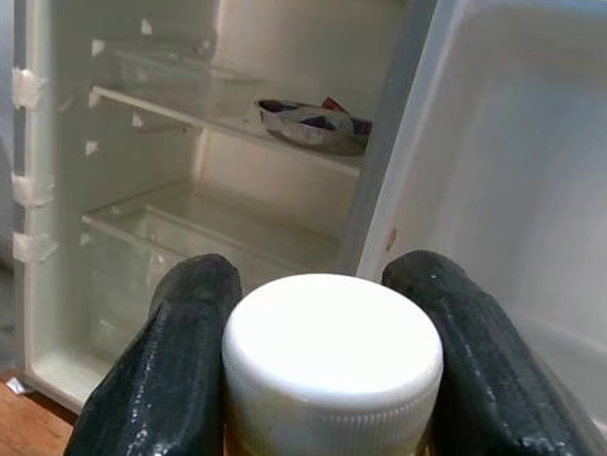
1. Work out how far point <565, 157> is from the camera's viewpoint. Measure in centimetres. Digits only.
32.4
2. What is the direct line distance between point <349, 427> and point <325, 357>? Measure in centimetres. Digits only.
0.8
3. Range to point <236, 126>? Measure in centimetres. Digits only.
62.3
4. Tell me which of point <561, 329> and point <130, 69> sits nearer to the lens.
point <561, 329>
